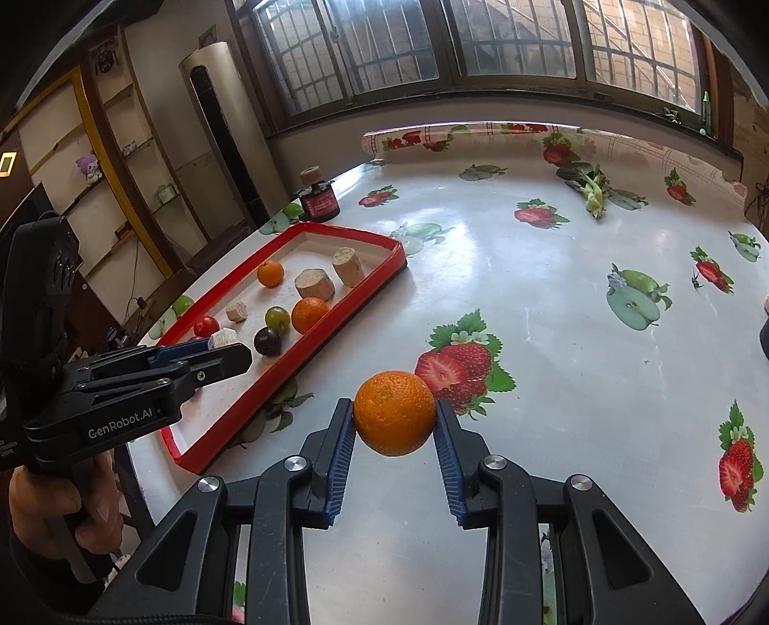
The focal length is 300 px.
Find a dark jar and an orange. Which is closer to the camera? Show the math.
Dark jar: pixel (318, 200), depth ≈ 42.9 cm
Orange: pixel (393, 408), depth ≈ 10.3 cm
Comparison: 10.3 < 42.9
Answer: orange
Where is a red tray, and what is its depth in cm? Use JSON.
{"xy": [198, 424], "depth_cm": 22.8}
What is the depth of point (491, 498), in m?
0.07
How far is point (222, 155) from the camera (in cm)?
143.2
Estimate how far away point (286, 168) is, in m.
1.85
